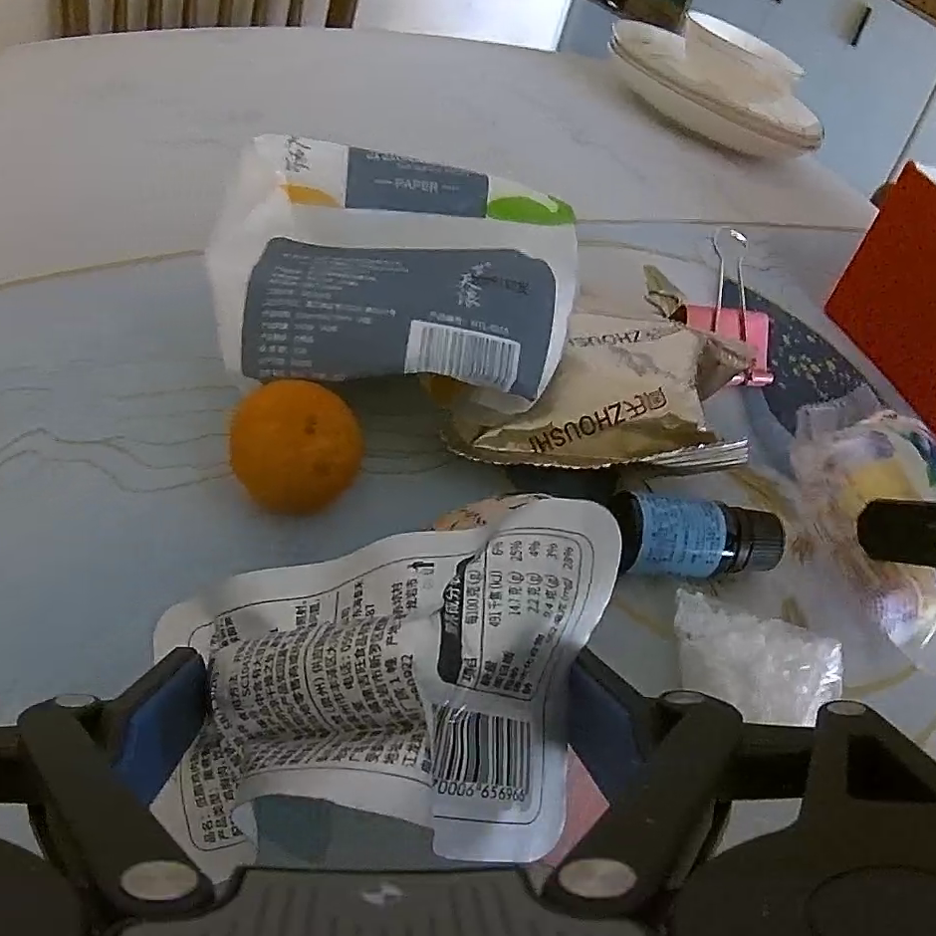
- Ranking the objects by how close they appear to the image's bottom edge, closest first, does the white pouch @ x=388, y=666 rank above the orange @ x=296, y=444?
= yes
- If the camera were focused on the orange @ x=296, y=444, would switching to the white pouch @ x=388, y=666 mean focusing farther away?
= no
